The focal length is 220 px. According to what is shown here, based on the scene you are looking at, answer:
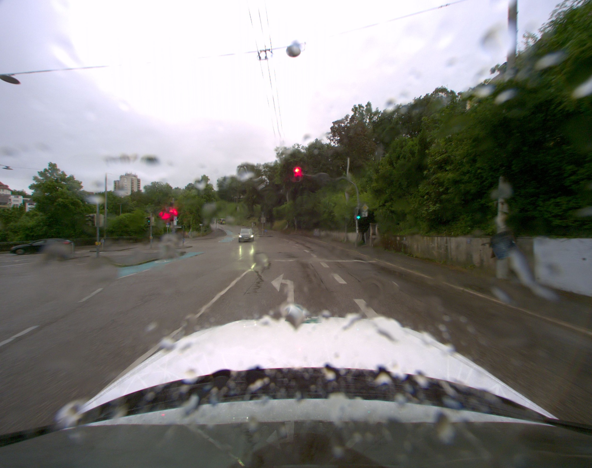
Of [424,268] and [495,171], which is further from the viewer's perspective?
[424,268]

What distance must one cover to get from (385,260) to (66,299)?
11951 mm

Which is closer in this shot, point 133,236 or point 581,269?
point 581,269

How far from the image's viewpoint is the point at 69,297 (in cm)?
571

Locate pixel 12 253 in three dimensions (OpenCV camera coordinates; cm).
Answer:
(-3067, 221, 2364)

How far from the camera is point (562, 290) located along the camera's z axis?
228 inches

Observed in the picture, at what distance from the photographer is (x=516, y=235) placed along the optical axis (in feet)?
23.2

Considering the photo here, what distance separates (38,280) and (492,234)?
1752 centimetres

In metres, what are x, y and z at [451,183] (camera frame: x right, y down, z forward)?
(6.39, -2.05, 9.35)

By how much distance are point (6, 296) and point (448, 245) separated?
15594 millimetres

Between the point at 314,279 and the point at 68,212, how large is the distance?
117 ft

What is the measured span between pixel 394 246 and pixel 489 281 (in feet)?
27.8

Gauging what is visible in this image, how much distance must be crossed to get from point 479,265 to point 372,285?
505 centimetres

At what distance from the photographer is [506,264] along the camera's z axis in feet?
23.3

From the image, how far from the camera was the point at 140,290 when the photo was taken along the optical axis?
6.20m

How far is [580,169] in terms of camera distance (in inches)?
207

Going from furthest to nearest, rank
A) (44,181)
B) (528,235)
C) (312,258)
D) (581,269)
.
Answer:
(44,181), (312,258), (528,235), (581,269)

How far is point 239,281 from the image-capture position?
6793 millimetres

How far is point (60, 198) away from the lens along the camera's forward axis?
27.3 m

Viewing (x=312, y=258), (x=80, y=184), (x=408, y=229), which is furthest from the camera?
(x=80, y=184)

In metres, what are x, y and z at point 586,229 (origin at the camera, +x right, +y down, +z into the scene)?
(7.08, -0.08, 5.47)

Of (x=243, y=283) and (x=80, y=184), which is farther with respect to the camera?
(x=80, y=184)

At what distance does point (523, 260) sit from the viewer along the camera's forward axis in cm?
685
